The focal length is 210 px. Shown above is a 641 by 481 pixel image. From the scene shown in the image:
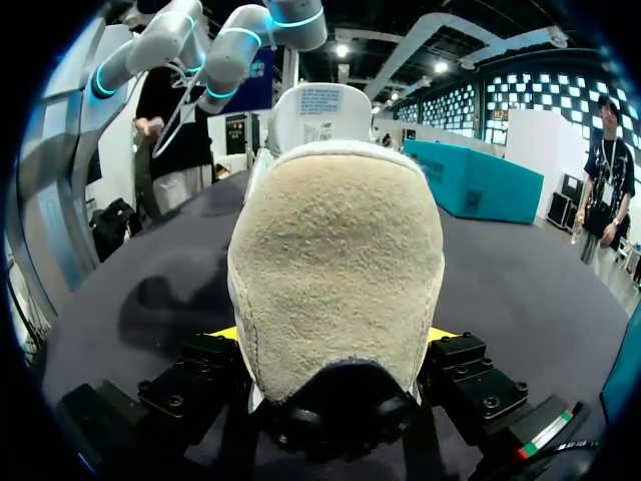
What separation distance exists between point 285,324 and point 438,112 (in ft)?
25.840

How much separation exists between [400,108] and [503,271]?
7869mm

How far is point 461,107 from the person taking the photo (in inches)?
183.38

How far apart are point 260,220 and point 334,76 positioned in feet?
24.767

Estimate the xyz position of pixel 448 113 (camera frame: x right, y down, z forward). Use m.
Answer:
(3.699, -4.311, 5.133)

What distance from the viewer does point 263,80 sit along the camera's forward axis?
1.342 metres

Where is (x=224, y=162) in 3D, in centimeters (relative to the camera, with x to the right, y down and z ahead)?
(-222.1, -169.3, 363.2)

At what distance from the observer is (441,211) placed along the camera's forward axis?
0.395 m

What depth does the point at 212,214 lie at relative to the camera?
35.3cm

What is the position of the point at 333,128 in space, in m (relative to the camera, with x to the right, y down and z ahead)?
(-0.001, -0.091, 0.146)

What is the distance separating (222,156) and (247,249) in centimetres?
475.7

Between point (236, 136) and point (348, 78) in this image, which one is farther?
point (348, 78)

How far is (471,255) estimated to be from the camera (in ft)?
0.806

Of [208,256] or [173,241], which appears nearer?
[208,256]

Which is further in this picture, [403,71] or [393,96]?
[393,96]

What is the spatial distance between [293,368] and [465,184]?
41.4 centimetres

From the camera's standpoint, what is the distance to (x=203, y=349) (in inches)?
2.41

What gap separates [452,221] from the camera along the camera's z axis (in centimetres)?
34.8

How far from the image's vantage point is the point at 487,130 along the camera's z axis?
429.7 cm

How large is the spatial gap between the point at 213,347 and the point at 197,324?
0.341ft

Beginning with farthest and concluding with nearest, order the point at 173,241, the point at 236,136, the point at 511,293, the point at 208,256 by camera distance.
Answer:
the point at 236,136
the point at 173,241
the point at 208,256
the point at 511,293

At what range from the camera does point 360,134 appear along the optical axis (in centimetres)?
14.9

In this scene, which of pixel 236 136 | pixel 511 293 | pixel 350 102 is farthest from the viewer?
pixel 236 136
